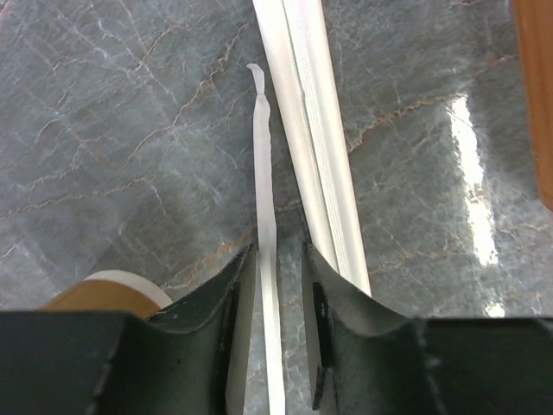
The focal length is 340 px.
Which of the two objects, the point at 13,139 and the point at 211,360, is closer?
the point at 211,360

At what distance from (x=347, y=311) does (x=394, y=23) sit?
9.6 cm

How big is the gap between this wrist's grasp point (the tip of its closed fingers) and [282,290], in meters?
0.026

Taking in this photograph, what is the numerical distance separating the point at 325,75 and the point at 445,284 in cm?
10.5

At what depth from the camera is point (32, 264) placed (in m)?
0.179

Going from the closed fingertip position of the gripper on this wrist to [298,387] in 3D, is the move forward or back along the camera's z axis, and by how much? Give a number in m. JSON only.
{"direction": "forward", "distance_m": 0.043}

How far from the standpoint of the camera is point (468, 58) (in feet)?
0.374

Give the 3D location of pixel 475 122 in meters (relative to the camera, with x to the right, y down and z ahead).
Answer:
(0.071, -0.031, 0.122)

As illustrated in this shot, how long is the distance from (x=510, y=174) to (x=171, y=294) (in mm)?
162

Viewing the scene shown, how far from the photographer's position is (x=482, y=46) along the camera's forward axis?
0.112 metres

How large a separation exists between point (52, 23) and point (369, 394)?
159 mm

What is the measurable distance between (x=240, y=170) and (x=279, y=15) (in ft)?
0.195

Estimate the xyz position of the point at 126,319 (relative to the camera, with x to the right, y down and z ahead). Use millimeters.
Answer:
(-16, 11, 35)

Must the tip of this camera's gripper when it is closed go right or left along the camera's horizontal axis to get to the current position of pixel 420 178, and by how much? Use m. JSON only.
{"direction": "right", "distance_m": 0.057}

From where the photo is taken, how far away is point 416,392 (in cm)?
3.3

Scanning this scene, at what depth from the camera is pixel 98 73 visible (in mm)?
132

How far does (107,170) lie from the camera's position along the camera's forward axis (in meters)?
0.150

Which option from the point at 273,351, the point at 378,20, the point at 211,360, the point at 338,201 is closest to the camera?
the point at 211,360

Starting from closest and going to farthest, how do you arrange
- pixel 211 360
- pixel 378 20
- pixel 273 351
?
1. pixel 211 360
2. pixel 378 20
3. pixel 273 351

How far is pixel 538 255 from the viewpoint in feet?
0.460

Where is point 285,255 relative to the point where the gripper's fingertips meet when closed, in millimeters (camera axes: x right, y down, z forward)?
(4, 3, 7)

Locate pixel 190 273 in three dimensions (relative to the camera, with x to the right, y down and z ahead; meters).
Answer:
(-0.045, 0.032, 0.168)

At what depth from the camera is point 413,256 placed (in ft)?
0.486

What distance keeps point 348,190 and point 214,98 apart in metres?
0.064

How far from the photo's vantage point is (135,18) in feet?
0.401

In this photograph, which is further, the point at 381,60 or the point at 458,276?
the point at 458,276

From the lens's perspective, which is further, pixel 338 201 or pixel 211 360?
pixel 338 201
